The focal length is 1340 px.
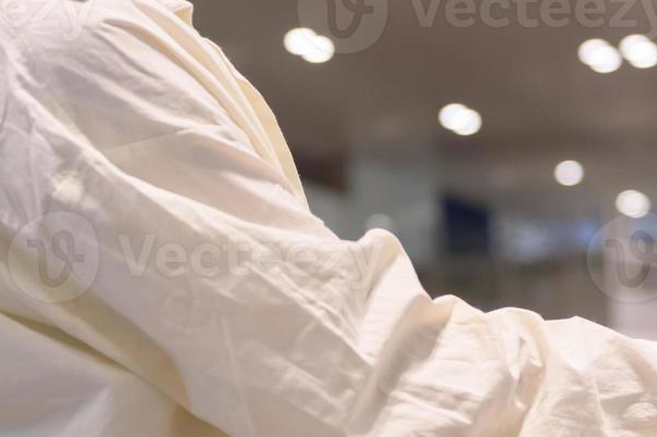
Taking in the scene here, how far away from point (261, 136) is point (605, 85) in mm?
7972

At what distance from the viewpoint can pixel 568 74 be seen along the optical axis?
27.9ft

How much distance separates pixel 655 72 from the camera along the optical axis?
8597 mm

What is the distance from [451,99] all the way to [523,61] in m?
0.98

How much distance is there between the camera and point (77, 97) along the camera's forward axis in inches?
37.6

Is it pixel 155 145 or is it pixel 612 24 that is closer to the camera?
pixel 155 145

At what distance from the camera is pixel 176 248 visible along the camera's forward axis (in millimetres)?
909

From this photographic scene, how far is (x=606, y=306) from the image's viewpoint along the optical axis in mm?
15001

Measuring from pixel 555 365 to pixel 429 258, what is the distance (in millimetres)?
12497

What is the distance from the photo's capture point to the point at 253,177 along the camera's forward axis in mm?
956

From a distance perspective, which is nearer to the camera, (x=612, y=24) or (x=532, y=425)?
(x=532, y=425)

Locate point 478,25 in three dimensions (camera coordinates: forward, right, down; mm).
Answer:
(7612, 847, -1088)

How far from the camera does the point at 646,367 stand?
0.94 metres

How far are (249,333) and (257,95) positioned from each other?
0.92 feet

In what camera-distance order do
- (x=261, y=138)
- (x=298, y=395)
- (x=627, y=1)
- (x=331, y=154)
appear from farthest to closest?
(x=331, y=154) > (x=627, y=1) > (x=261, y=138) > (x=298, y=395)

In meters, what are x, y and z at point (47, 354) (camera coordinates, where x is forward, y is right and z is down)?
(0.95, -0.20, 0.10)

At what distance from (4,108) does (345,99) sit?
8.26m

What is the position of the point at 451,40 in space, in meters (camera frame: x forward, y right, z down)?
(7.91, 0.73, -1.04)

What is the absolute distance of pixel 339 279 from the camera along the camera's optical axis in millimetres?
922

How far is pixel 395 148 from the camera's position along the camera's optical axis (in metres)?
10.6

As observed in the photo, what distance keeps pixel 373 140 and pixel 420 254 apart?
3.22 m

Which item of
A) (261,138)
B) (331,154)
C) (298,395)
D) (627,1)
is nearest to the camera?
(298,395)

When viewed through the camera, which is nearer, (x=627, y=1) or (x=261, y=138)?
(x=261, y=138)
